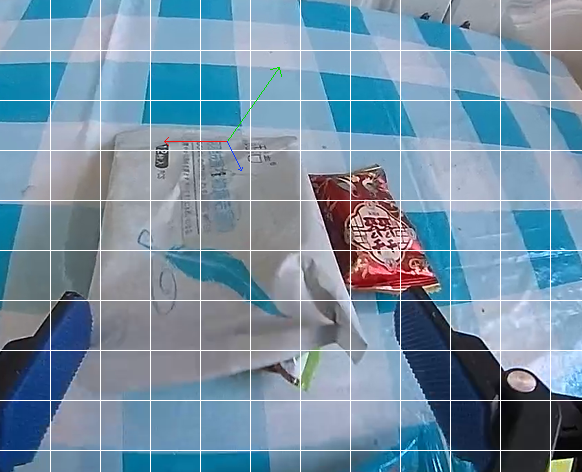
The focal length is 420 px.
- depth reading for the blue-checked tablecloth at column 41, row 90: 21 centimetres
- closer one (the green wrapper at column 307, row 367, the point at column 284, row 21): The green wrapper at column 307, row 367
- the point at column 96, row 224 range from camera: 18 centimetres
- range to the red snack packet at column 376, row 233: 19 centimetres
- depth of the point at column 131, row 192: 17 centimetres
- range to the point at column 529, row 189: 26 centimetres
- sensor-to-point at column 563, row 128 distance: 32 centimetres
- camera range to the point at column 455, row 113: 28 centimetres
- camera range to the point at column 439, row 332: 9 centimetres
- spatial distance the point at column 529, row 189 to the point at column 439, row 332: 22 centimetres
